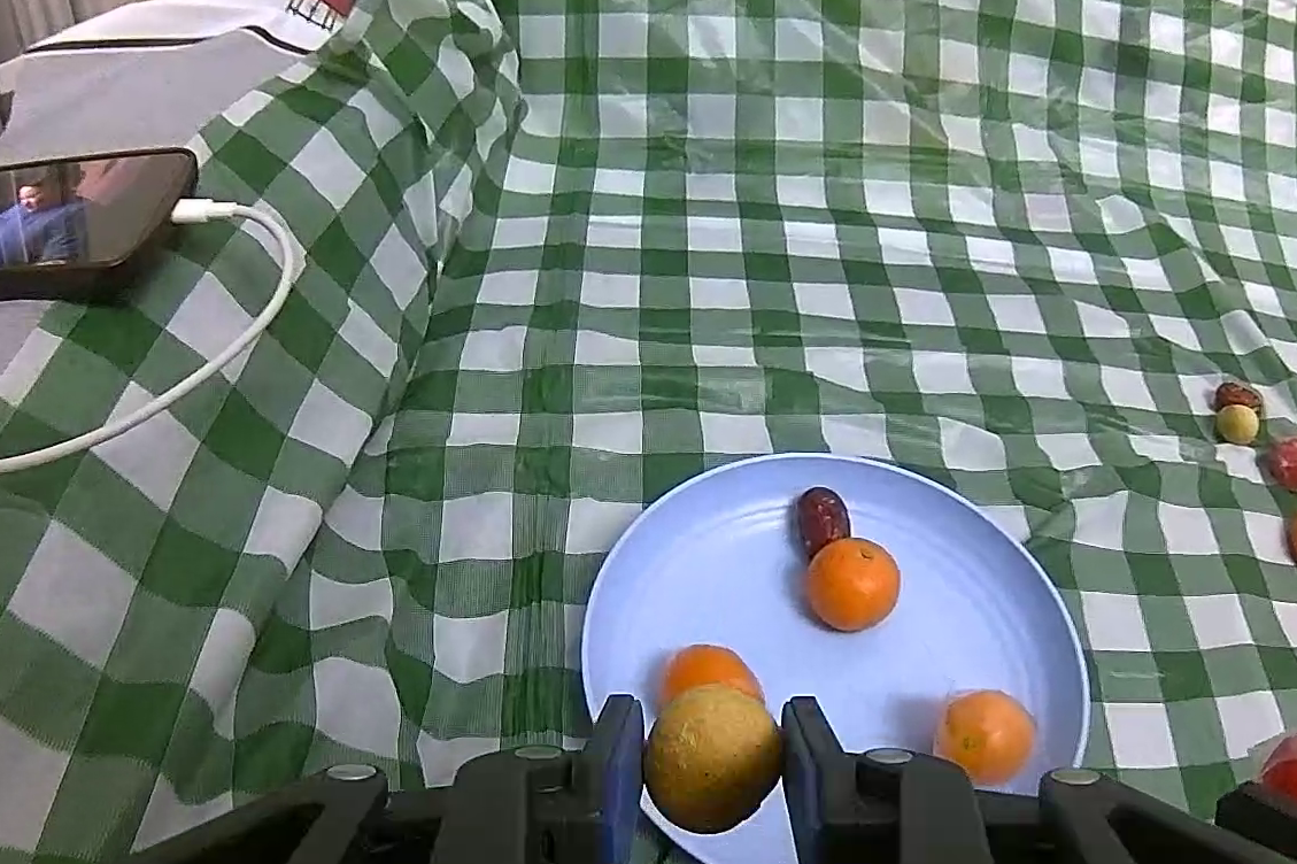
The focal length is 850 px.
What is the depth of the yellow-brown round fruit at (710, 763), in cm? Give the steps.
Real span ≈ 2.3 cm
Opposite edges: (688, 831), (736, 688)
Apparent span = √((736 − 688)² + (831 − 688)²) = 151 px
Depth = focal length × real span ÷ apparent span = 850 × 2.3 ÷ 151 = 12.9 cm
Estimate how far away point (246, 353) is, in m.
0.274
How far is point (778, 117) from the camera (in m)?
0.554
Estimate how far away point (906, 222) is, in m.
0.548
